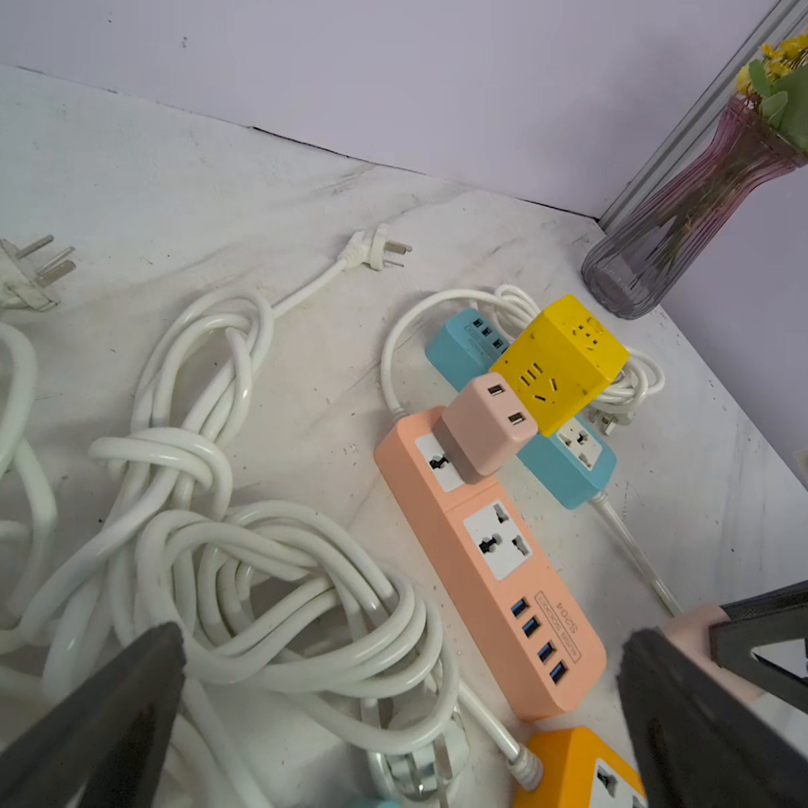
Measured left/right from the fingertips, the plug located at (x=3, y=284) sits 18.3 centimeters left.
Relative to my fingers, the yellow cube socket located at (x=564, y=360) is on my right.
Only counting the approach direction, the plug located at (x=3, y=284) is forward of the fingertip plane by 14.2 centimeters.
